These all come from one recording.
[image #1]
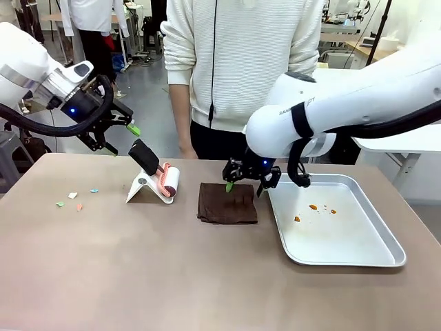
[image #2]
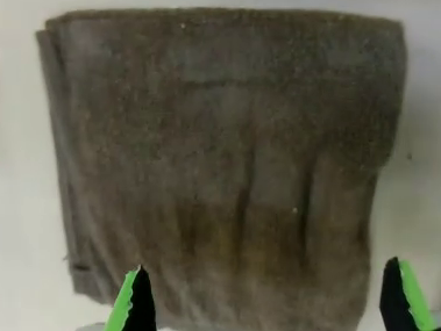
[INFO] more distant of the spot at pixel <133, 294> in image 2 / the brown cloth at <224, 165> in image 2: The brown cloth at <224, 165> in image 2
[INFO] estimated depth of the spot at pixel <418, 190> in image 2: 16.8 cm
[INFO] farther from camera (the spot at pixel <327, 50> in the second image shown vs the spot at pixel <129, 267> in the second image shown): The spot at pixel <129, 267> in the second image shown
